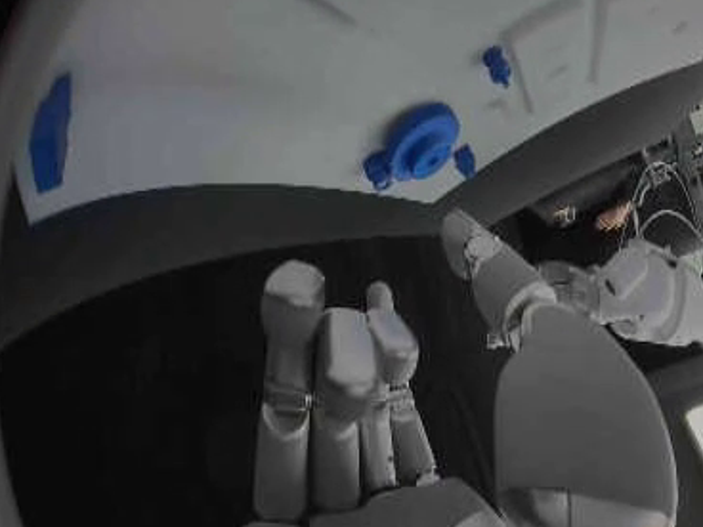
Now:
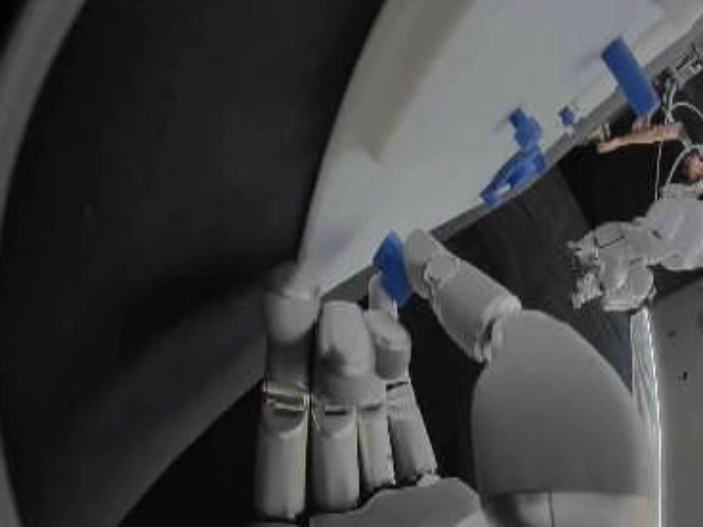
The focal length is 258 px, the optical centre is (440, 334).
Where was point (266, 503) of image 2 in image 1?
on the gripper
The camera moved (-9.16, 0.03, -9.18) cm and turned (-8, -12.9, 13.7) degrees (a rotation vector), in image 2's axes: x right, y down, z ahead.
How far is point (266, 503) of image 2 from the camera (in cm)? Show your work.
In image 1: it moves with the camera, so can't triangulate
Estimated depth ≈ 6.5 cm
